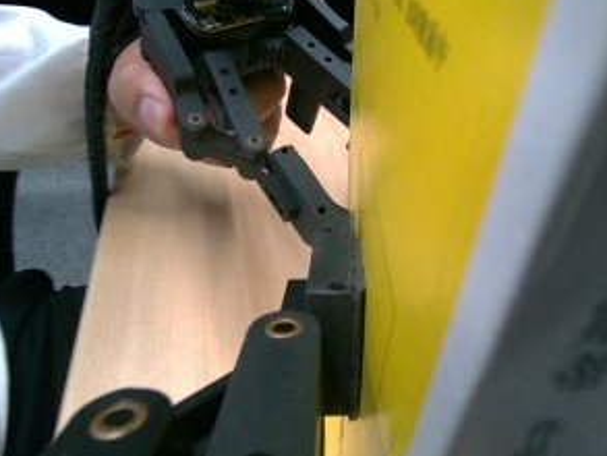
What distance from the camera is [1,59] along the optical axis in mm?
265

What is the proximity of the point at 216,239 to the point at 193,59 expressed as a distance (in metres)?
0.125

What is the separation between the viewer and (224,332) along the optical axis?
0.752 ft

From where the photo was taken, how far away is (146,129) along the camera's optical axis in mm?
199

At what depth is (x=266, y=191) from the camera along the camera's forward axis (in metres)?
0.178

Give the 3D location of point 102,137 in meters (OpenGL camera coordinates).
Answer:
(-0.114, 0.052, -0.271)

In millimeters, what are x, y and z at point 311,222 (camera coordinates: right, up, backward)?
(4, 2, -166)

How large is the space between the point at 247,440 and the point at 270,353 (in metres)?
0.016

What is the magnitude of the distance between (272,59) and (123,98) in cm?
6.8

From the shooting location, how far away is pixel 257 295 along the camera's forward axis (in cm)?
25.0

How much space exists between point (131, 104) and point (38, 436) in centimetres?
19.6

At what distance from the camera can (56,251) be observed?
1.119 metres

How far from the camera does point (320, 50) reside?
19.3 centimetres

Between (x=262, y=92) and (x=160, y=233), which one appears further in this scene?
(x=160, y=233)

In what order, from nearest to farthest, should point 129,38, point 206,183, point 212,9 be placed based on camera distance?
point 212,9
point 129,38
point 206,183

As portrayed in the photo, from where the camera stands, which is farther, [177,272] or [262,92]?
[177,272]

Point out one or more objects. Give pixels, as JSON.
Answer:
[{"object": "cover", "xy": [415, 181]}]

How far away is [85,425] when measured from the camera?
6.2cm
